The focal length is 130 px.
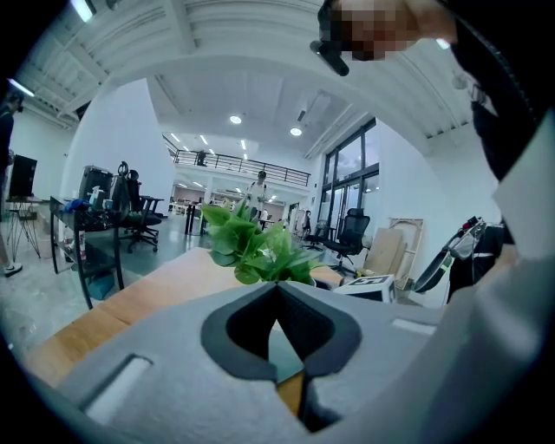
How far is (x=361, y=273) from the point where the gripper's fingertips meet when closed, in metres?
2.679

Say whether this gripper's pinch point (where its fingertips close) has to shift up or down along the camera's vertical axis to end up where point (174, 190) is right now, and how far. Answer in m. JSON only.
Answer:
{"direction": "up", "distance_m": 1.681}

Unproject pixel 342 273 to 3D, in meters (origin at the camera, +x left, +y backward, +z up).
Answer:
(-1.090, -1.969, -0.899)

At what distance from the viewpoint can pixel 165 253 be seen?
1523 millimetres

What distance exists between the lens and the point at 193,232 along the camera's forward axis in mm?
3200

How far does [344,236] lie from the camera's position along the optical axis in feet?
7.411

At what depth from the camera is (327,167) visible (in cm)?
584.3

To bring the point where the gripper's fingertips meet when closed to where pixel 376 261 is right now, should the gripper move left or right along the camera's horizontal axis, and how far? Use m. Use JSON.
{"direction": "right", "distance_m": 1.961}

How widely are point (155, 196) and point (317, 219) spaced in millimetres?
6346

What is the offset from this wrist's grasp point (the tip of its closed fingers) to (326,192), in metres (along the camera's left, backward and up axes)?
(-2.254, -5.589, 1.294)

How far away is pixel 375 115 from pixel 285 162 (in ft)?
18.484

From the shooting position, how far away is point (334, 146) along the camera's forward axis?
5.210 m

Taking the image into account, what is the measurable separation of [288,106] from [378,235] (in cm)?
537.8

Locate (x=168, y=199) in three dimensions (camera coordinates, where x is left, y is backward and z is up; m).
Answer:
(4.082, -4.084, 0.794)

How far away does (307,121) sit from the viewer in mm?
4746

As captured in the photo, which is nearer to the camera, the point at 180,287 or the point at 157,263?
the point at 180,287

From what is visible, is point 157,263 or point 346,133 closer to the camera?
point 157,263

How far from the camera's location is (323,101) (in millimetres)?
3536

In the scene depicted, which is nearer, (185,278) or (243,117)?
(185,278)

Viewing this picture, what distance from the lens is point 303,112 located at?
3802 mm

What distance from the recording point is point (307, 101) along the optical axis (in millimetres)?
3581

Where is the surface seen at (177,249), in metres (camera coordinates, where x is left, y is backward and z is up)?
(1.640, -1.827, -0.484)

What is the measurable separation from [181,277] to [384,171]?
3845 mm

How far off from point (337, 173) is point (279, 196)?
2.996 meters

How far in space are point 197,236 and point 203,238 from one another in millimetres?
189

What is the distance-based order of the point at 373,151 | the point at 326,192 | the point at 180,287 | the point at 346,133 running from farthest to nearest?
the point at 326,192, the point at 346,133, the point at 373,151, the point at 180,287

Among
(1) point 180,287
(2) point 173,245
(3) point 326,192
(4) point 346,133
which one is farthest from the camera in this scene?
(3) point 326,192
